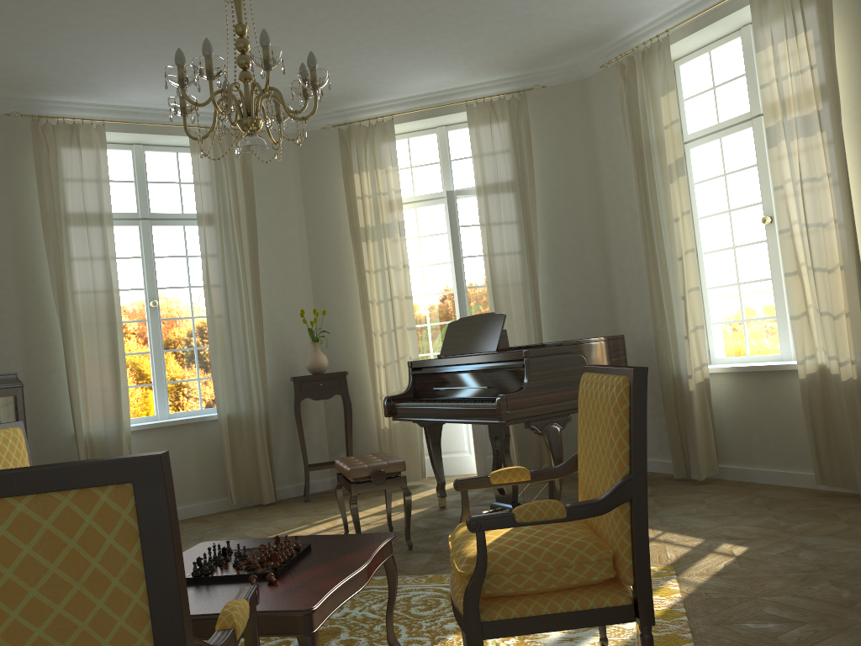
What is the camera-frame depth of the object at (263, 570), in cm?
275.2
